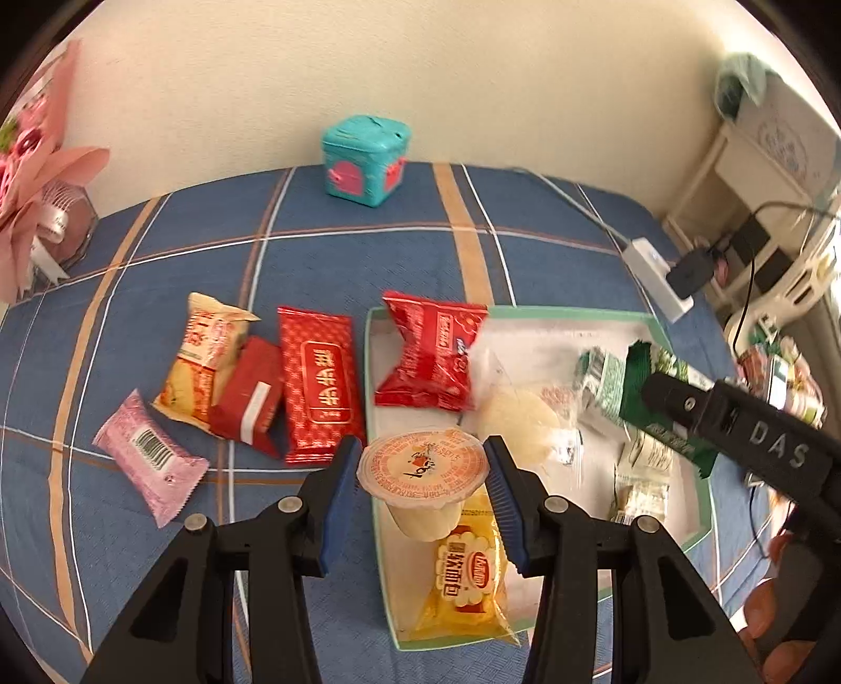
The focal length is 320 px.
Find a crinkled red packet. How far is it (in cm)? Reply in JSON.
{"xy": [429, 358], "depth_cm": 20.1}
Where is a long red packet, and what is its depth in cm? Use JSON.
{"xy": [321, 384], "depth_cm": 21.0}
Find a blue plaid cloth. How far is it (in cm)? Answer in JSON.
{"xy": [342, 253], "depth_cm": 28.9}
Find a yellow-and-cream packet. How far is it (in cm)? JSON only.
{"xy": [203, 363], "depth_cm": 19.2}
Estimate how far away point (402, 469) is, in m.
0.11
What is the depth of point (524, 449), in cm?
18.9
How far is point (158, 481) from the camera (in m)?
0.15
